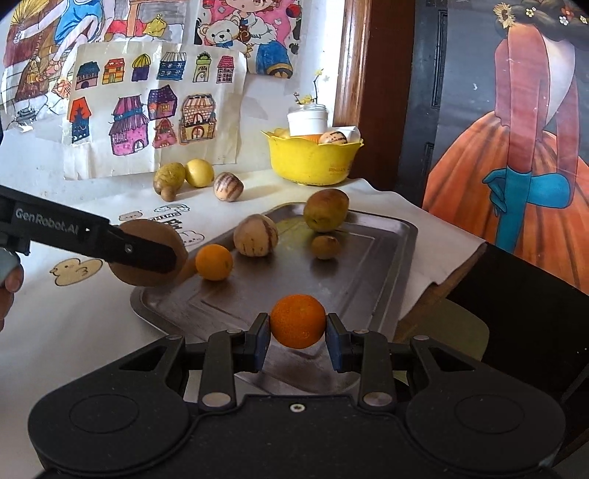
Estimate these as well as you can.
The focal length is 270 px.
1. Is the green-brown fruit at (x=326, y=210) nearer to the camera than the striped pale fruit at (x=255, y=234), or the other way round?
the striped pale fruit
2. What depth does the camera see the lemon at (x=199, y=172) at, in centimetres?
47 cm
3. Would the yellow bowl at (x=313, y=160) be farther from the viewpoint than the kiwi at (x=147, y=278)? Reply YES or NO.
YES
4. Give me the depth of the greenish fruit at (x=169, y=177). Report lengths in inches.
17 in
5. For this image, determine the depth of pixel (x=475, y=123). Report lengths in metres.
0.54 m
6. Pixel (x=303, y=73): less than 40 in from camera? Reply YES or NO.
YES
